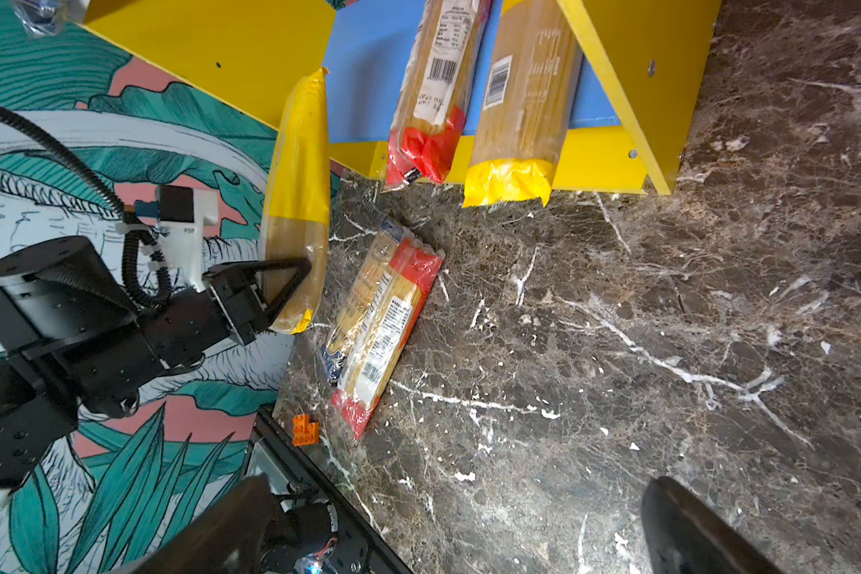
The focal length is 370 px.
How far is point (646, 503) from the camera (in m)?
0.093
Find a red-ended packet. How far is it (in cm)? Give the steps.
Location: (404, 286)
Edges: (343, 416), (424, 244)
Apparent size = sqrt((424 - 343)^2 + (416 - 244)^2) = 190 px
Real size ≈ 28.0 cm
Depth = focal length * real size / apparent size = 370 * 28.0 / 190 = 54.5 cm
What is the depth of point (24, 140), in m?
0.488
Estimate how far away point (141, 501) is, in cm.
67.4
